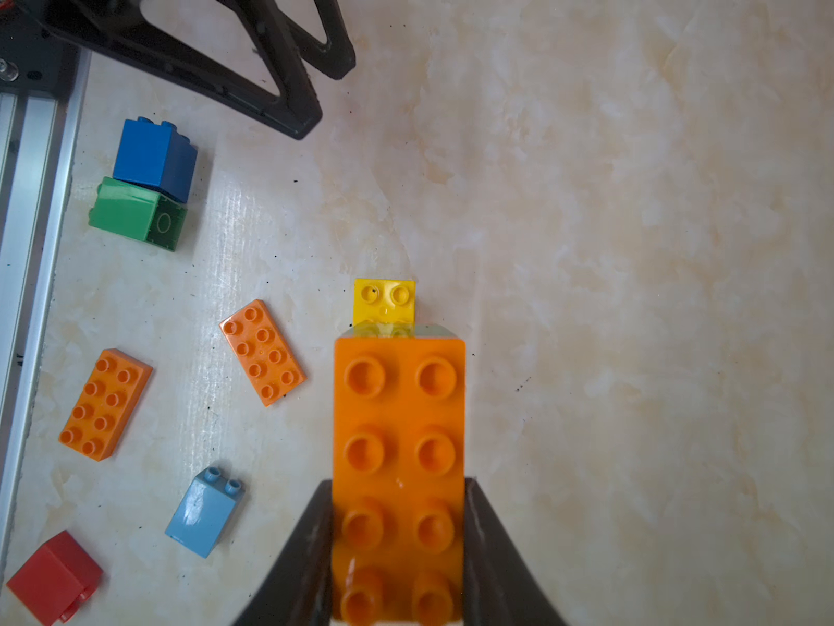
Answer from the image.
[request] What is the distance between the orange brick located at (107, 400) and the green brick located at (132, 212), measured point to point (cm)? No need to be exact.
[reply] 12 cm
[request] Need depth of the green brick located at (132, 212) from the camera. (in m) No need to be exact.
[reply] 0.23 m
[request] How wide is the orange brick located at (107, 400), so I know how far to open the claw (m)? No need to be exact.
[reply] 0.03 m
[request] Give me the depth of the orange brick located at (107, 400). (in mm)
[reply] 236 mm
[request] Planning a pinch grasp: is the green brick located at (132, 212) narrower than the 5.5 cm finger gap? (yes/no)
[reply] yes
